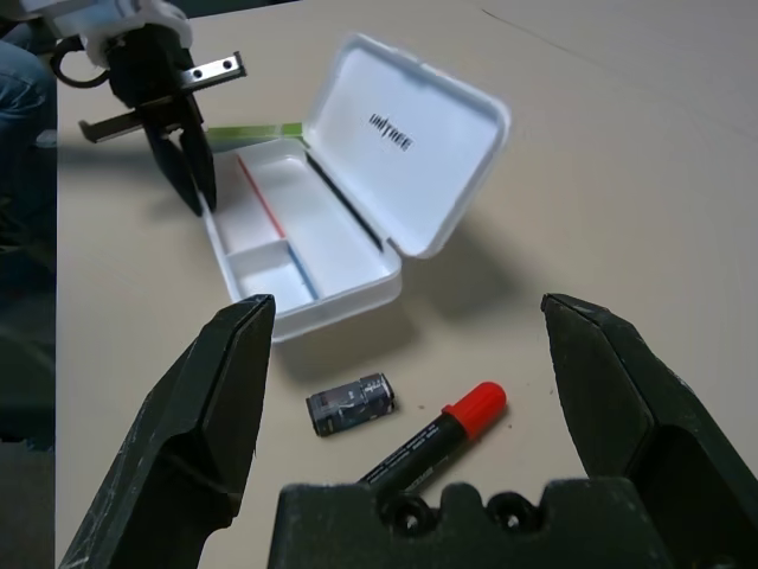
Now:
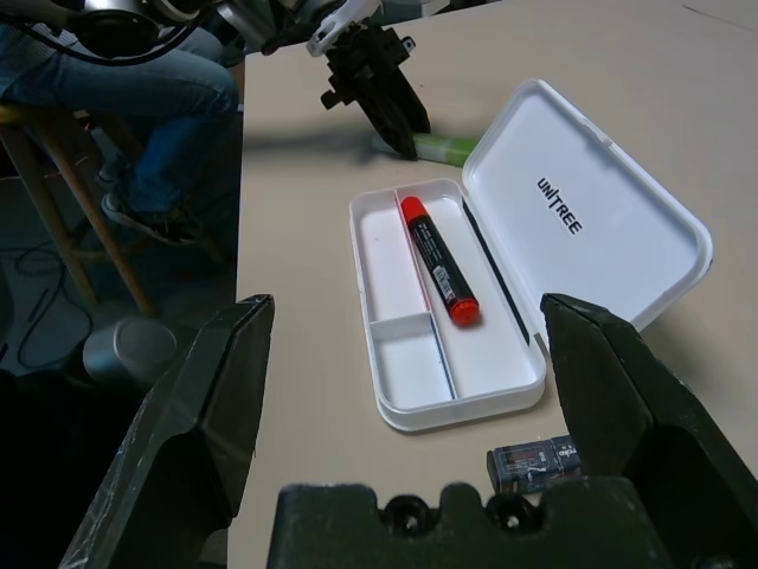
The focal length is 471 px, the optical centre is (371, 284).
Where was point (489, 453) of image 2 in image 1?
[307, 399]
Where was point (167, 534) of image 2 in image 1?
on the gripper
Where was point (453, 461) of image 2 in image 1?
[279, 414]
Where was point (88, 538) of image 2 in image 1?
on the gripper
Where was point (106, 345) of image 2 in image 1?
out of view
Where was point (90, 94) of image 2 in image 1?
out of view
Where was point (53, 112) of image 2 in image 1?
out of view
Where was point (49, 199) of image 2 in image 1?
out of view
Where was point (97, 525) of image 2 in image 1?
on the gripper
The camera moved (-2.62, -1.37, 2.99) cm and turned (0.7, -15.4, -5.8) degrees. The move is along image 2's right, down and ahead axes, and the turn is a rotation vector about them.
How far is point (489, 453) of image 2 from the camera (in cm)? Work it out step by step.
Match in image 1: (307, 399)
Lens distortion: small
Corrected for the turn = (307, 399) rotated by (-0.7, 15.4, 5.8) degrees = (422, 404)
Disparity in x = 422 - 489 = -67 px
Pixels from centre = 422 - 371 = 51 px
Depth = (focal length * move right - pixels from centre * move ahead) / disparity = (471 * (-2.62) - 51 * 2.99) / (-67) = (-1234.02 - 152.49) / (-67) = -1386.51 / (-67) = 20.7 cm
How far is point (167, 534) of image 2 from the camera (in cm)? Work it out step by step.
Match in image 1: it moves with the camera, so can't triangulate
Depth ≈ 7.3 cm
